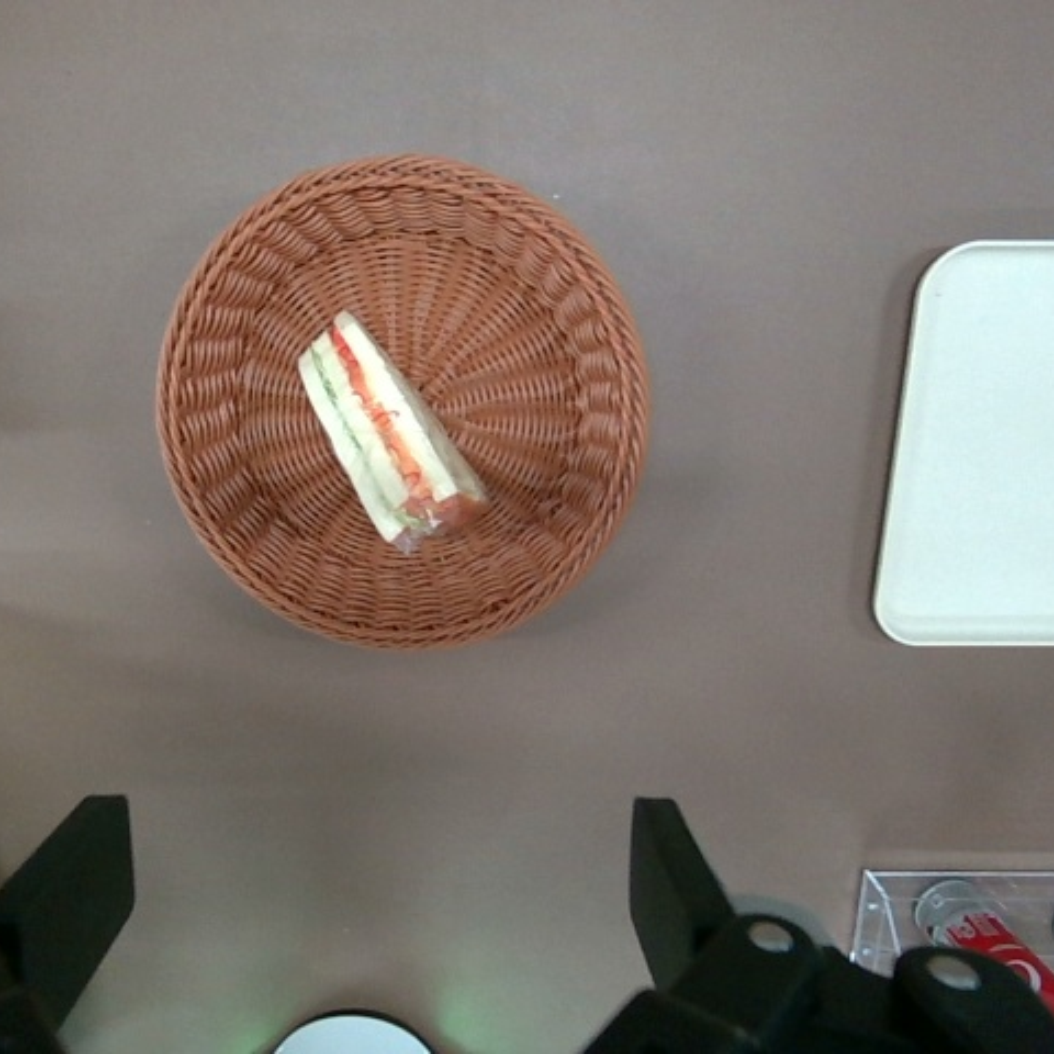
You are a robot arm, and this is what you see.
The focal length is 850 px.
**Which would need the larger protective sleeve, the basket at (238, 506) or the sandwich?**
The basket.

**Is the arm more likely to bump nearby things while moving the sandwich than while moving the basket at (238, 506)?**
No.

